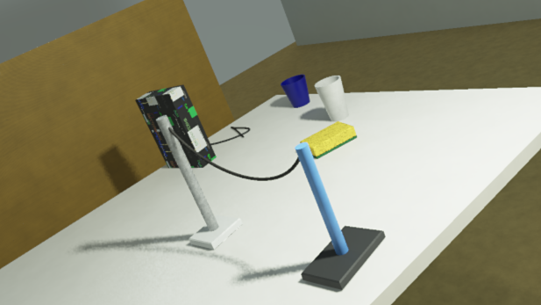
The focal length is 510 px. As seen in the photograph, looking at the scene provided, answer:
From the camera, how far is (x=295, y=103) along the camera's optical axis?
1.487m

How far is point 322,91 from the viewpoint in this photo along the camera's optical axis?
124.7 cm

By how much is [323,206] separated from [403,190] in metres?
0.218

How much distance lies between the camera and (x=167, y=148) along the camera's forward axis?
139.1cm

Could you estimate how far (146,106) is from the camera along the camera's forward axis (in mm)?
1347

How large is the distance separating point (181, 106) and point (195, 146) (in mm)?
108

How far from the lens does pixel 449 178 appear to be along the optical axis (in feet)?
2.822

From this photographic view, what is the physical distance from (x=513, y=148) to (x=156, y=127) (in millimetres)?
866

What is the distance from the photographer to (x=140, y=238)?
1.088 m

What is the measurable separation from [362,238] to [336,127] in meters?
0.432

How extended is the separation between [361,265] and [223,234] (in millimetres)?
300

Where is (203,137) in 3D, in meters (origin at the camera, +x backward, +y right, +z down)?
(-1.341, -0.175, -0.039)

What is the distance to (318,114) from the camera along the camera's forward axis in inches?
54.16

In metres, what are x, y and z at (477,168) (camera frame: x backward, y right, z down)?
(-0.858, 0.335, 0.025)

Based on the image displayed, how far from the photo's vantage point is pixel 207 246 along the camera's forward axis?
3.082 ft

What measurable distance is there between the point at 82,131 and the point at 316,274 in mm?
1178

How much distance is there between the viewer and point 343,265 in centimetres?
72.8

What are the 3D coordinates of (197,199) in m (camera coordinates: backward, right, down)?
(-0.939, -0.134, 0.087)
